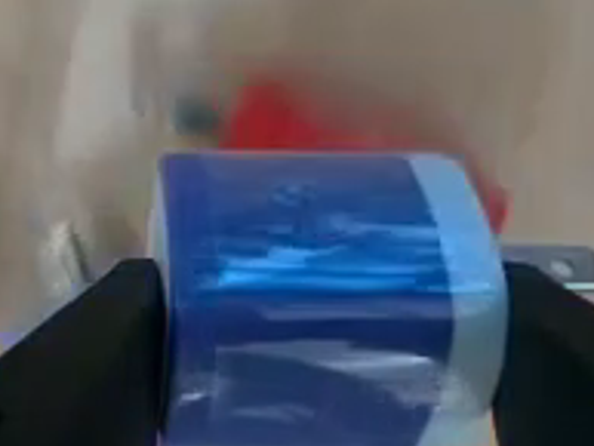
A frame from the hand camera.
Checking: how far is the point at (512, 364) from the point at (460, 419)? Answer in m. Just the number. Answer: 0.009
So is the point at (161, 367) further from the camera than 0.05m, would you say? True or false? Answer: true
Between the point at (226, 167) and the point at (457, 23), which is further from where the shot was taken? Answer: point at (457, 23)
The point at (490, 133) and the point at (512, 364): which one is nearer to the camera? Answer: point at (512, 364)
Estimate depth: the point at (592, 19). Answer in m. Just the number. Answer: 0.228
